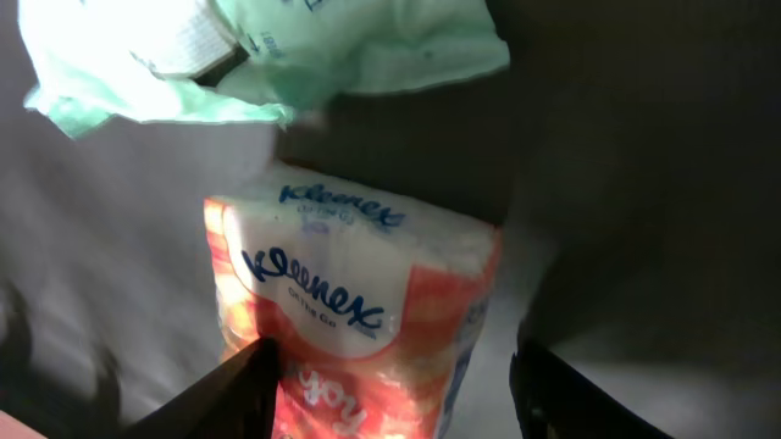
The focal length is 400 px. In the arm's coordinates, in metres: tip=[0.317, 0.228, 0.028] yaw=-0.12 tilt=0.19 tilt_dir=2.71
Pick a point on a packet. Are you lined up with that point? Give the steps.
Packet: at (354, 267)
Where the gripper would land: (389, 360)
Offset right in the picture ~ -0.004 m
Offset up in the picture ~ 0.032 m
Picture right, in the arm's axes = (cos(yaw), sin(yaw)) = (cos(-0.12), sin(-0.12)) = (0.993, -0.120)
Picture up, in the arm's axes = (-sin(yaw), cos(yaw)) = (0.120, 0.993)
Move = offset right * picture right + offset up * picture up = -0.004 * (0.993, -0.120) + 0.032 * (0.120, 0.993) = (0.000, 0.032) m
Goal = tip + move = (0.317, 0.228) + (0.000, 0.032) = (0.317, 0.260) m
Distance to move = sqrt(0.000**2 + 0.032**2) = 0.032 m
Lined up (within 0.02 m)? 0.032 >= 0.02, so no
